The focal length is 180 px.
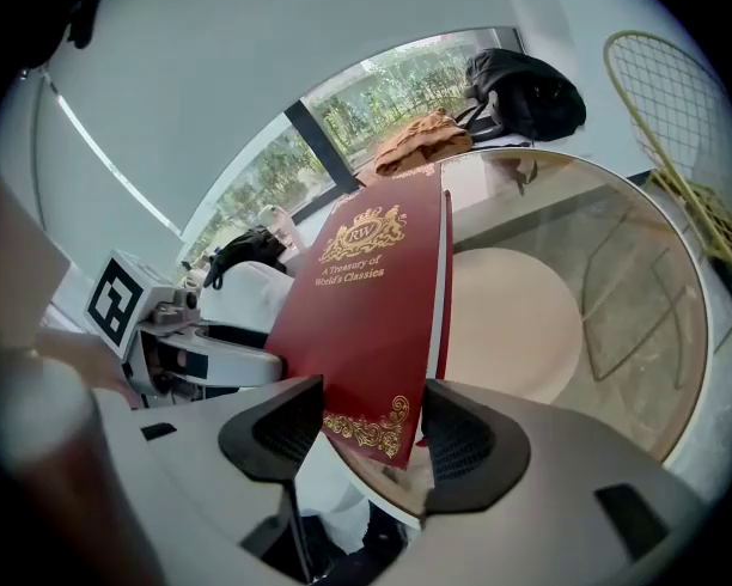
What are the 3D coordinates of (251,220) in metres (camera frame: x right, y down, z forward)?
(-0.732, -0.458, 0.992)

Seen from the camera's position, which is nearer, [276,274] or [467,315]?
[467,315]

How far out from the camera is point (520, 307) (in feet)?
1.056

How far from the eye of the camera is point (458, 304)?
416 millimetres

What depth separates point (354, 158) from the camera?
2.233ft

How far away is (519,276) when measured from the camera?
1.154 feet

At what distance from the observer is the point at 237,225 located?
1014 millimetres

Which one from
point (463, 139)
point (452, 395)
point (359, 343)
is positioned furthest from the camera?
point (463, 139)

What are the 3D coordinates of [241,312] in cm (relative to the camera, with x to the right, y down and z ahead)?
(-39.9, 6.4, 50.8)

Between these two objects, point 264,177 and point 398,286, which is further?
point 264,177

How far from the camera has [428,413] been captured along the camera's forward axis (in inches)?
3.32

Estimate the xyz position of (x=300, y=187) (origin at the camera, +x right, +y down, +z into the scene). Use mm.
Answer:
(-333, -533, 800)

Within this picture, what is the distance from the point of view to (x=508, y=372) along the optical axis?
27.8cm

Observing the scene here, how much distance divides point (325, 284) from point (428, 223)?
0.094 m

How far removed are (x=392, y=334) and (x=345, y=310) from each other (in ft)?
0.130

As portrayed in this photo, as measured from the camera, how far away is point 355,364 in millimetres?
107

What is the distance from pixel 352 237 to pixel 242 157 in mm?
770

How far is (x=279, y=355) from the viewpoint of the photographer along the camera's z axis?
0.465ft

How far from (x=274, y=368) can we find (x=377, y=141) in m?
0.897

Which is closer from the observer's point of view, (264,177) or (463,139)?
(463,139)

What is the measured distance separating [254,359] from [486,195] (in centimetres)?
67.8

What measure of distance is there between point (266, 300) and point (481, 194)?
2.326 ft

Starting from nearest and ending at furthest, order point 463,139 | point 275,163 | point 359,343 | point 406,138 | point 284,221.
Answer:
point 359,343 < point 463,139 < point 406,138 < point 284,221 < point 275,163
